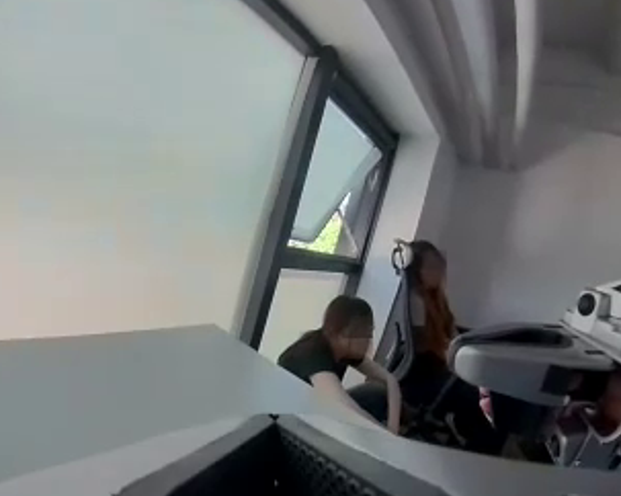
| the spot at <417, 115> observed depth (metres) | 1.62 |
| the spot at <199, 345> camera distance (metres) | 0.56 |
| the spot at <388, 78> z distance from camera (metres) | 1.29 |
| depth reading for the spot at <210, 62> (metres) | 0.84 |
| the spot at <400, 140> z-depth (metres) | 1.99 |
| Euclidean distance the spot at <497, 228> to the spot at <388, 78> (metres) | 1.82 |
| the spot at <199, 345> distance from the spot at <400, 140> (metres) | 1.88 |
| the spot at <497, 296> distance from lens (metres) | 2.43 |
